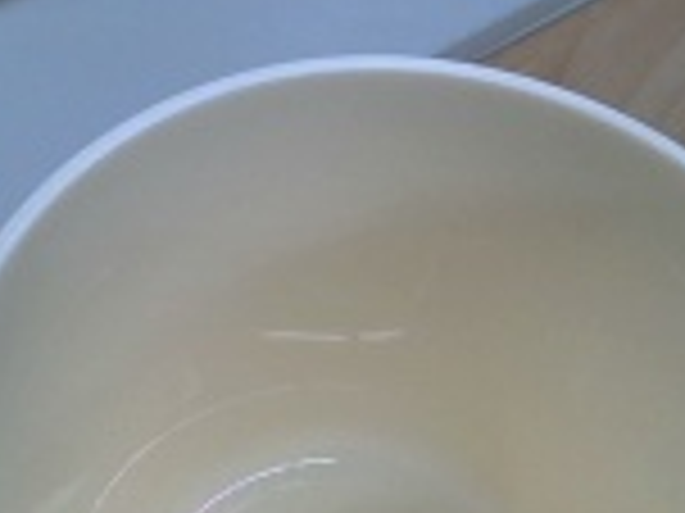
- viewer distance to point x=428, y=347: 126 mm
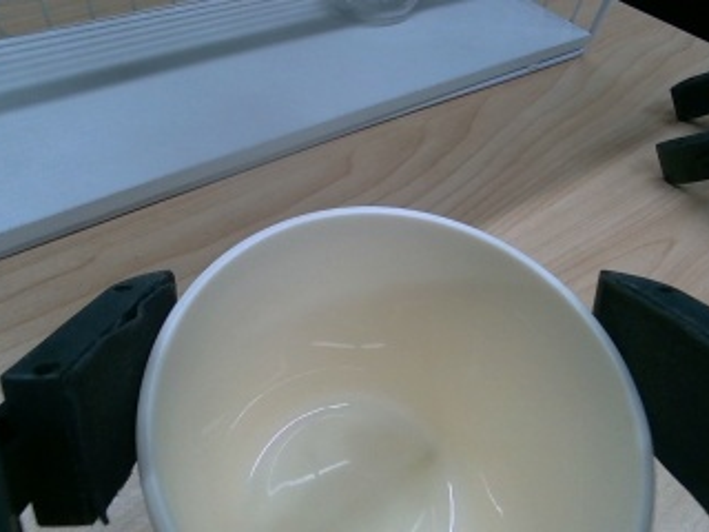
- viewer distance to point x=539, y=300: 95 mm
